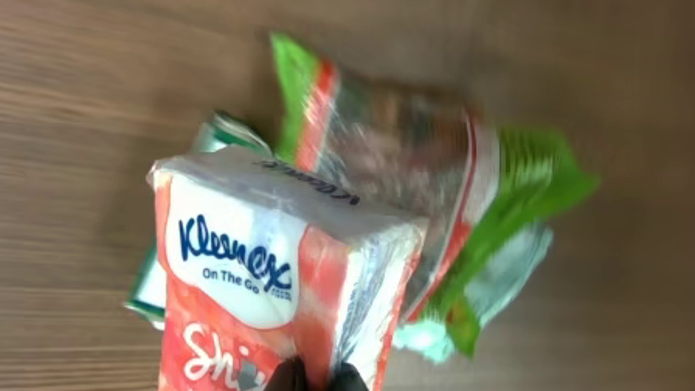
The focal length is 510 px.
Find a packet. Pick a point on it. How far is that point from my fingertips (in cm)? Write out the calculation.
Where the fingertips would meet: pixel (316, 386), depth ≈ 9.5 cm
Packet: pixel (390, 138), depth ≈ 22.4 cm
Ahead = object depth - fingertip depth = 22.4 - 9.5 = 12.9 cm
Right of the fingertips ≈ 3.2 cm
Down from the fingertips ≈ -6.3 cm
Straight-line distance = √(ahead² + right² + down²) = √(12.9² + 3.2² + (-6.3)²) = 14.7 cm
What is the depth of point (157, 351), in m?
0.28
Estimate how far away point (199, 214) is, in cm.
9.8
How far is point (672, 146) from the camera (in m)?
0.35
